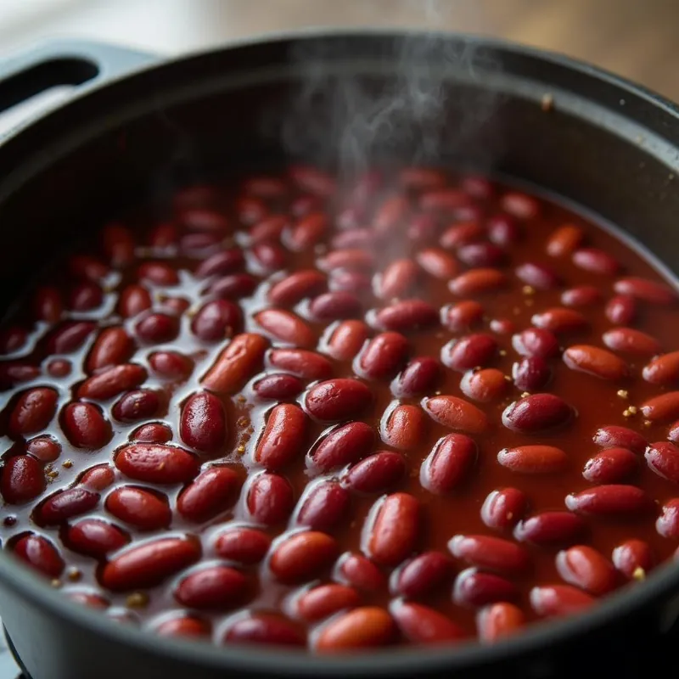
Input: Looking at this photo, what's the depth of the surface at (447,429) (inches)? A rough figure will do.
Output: roughly 11 inches
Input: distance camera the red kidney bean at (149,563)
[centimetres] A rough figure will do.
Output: roughly 25 centimetres
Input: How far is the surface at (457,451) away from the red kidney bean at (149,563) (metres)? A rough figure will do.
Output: roughly 0.06 metres
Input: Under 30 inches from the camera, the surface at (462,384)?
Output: yes
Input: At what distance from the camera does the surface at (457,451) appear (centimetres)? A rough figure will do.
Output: roughly 27 centimetres
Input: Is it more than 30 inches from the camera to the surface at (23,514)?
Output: no
